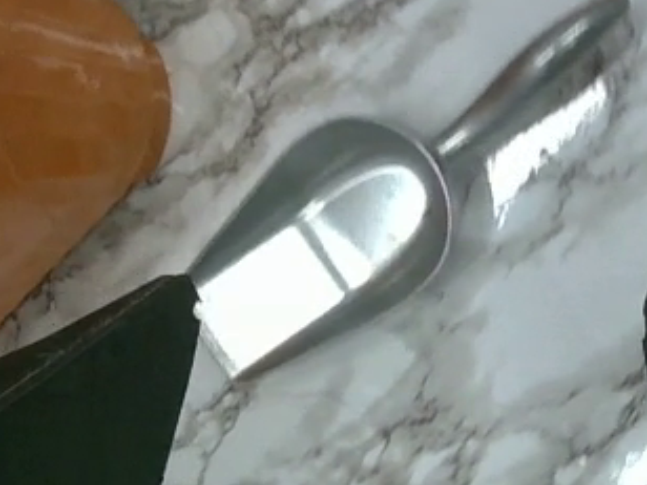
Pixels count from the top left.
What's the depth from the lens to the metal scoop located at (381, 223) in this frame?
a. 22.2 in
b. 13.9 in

b.

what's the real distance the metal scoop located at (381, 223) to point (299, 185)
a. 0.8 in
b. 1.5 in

b.

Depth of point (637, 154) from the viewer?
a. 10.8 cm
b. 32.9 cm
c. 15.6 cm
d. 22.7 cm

b.

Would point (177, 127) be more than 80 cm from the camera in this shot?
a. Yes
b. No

b.

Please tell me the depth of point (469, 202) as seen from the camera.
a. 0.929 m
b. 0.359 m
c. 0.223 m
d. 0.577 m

b.

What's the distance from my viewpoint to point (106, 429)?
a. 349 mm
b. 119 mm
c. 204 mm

b.

